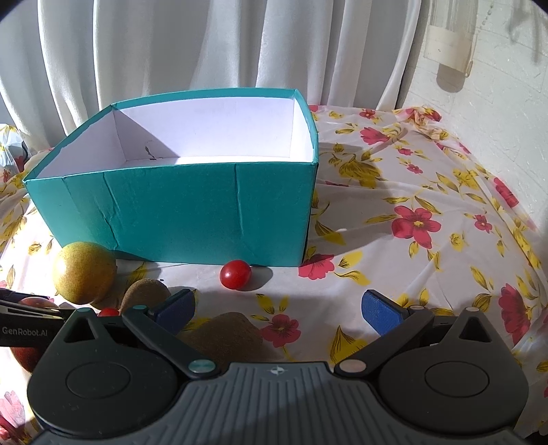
To grab the yellow round fruit located at (x=84, y=268) from the side while staying clear of the cherry tomato located at (x=235, y=275), approach from its left or right side, camera's view? Answer: left
Moving the yellow round fruit located at (x=84, y=268) the greatest distance sideways to touch a side border, which border, left or right, would it touch? Answer: right
With the camera held level facing south, which way from centre lies the floral cloth located at (x=410, y=220), east or west? Answer: west
